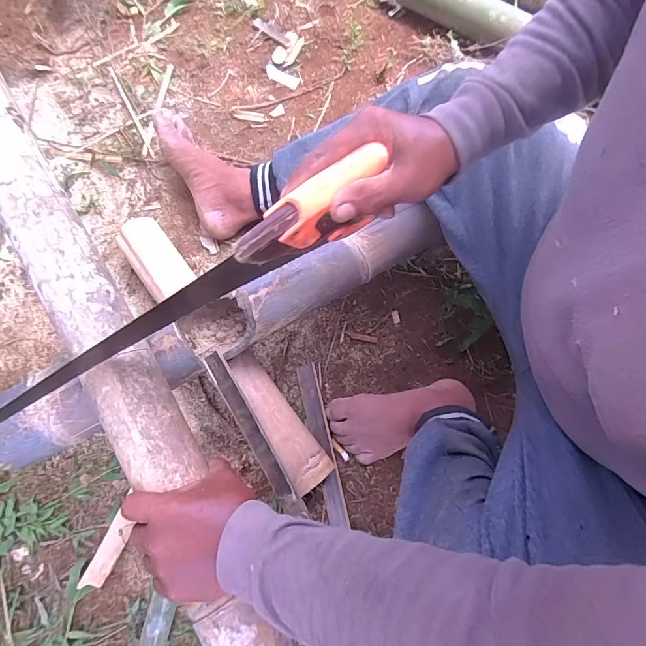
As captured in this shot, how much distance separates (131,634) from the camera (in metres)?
0.526

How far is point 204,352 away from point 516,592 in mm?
449

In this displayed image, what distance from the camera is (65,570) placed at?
0.558 m

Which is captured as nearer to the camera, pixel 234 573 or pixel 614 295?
pixel 614 295

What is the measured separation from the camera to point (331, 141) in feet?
0.958

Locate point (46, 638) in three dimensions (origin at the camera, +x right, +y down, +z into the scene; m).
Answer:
(-0.377, 0.431, 0.529)

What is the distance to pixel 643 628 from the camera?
0.133m

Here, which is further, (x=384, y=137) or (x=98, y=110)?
(x=98, y=110)

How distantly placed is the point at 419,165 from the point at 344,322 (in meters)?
0.363

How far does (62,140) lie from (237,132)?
1.064 feet

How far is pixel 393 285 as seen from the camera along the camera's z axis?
64.8 cm

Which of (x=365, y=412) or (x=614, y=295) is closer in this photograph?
(x=614, y=295)

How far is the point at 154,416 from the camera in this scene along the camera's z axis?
38.7cm

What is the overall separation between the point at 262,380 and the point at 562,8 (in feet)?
1.624

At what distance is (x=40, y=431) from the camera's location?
0.448 m

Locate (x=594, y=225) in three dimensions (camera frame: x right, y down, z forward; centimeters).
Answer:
(16.2, -5.8, 23.1)

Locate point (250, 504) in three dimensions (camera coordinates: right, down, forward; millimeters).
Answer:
(-65, 161, 344)

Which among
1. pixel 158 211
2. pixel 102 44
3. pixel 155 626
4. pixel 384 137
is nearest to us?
pixel 384 137

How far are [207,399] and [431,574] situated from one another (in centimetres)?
45.8

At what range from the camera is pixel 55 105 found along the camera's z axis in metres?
0.741

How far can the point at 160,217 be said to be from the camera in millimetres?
692

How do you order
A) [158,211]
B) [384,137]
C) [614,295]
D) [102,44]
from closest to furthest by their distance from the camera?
[614,295]
[384,137]
[158,211]
[102,44]

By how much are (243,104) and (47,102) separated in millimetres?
376
